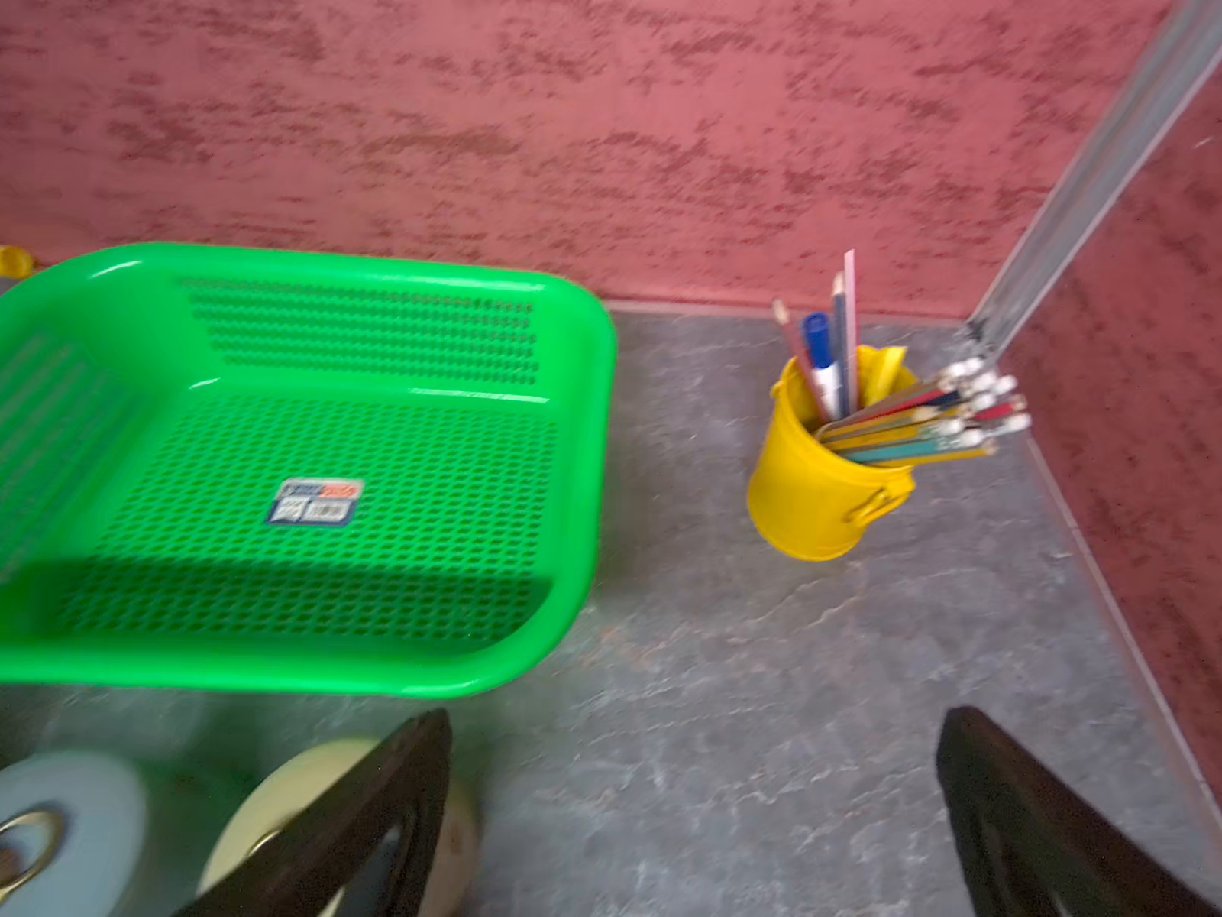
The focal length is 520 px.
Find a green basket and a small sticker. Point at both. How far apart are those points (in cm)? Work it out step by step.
Green basket: at (178, 377), depth ≈ 39.1 cm
Small sticker: at (315, 501), depth ≈ 36.0 cm
Offset across the image ≈ 15.3 cm
Depth offset = 39.1 − 36.0 = 3.1 cm
Distance = √(offset across the image² + depth offset²) = √(15.3² + 3.1²) = 15.6 cm
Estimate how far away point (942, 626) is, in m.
0.36
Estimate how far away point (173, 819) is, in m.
0.21
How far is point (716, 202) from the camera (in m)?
0.47
